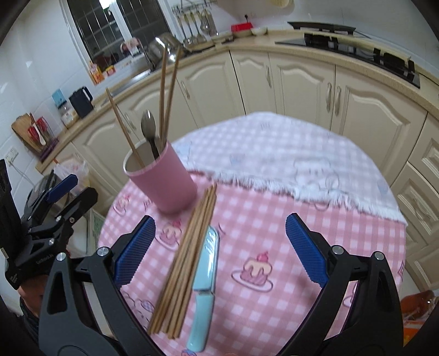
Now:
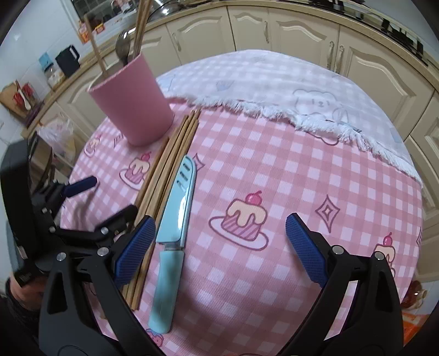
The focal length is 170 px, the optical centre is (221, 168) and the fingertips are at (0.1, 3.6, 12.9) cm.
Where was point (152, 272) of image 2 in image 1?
[190, 310]
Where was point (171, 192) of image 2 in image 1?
[201, 254]
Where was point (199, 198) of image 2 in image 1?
[223, 258]
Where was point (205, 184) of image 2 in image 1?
[227, 248]
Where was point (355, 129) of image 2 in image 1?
[343, 193]
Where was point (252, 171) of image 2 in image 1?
[261, 237]
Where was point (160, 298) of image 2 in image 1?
[196, 327]
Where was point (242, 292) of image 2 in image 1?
[255, 319]
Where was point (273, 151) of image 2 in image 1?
[277, 221]
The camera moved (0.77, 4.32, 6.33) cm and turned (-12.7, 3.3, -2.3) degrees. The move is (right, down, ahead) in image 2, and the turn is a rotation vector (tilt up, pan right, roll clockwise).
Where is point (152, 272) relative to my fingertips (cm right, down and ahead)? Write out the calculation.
Match in image 1: (190, 310)
Lens distortion: large, but it has little effect on this depth
Without the rotation = (190, 310) rotated by (12.7, -3.3, 2.3) degrees = (180, 255)
Shift in x = 180 - 152 = 28 px
Pixels from centre = 180 - 221 = -41 px
Depth = (focal length * move right - pixels from centre * move ahead) / shift = (170 * 0.77 - (-41) * 6.33) / 28 = (130.9 - (-259.53)) / 28 = 390.43 / 28 = 13.9 cm
Right of the camera ~ -7.0 cm
Down from the camera ~ 10.7 cm
Offset = (right, down, depth) - fingertips = (-7.0, 10.7, 13.9) - (0.1, 3.6, 12.9) = (-7.1, 7.1, 1.0) cm
Between the fingers? no
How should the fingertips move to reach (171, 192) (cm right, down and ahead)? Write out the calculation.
Match in image 1: (201, 254)
Lens distortion: large, but it has little effect on this depth
Without the rotation = (201, 254) rotated by (12.7, -3.3, 2.3) degrees = (190, 210)
Shift in x = 190 - 171 = 19 px
Pixels from centre = 190 - 221 = -31 px
Depth = (focal length * move right - pixels from centre * move ahead) / shift = (170 * 0.77 - (-31) * 6.33) / 19 = (130.9 - (-196.23)) / 19 = 327.13 / 19 = 17.2 cm
Right of the camera ~ -5.2 cm
Down from the camera ~ 2.5 cm
Offset = (right, down, depth) - fingertips = (-5.2, 2.5, 17.2) - (0.1, 3.6, 12.9) = (-5.3, -1.1, 4.3) cm
Between the fingers? no
